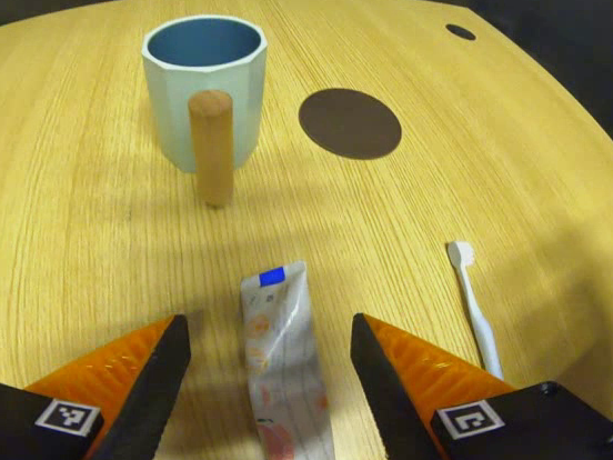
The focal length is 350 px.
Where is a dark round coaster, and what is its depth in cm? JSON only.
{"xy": [349, 121], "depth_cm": 28.6}
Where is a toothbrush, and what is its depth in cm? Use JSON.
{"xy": [463, 255], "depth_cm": 20.8}
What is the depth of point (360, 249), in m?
0.22
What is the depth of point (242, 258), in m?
0.21
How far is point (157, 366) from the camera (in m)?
0.10
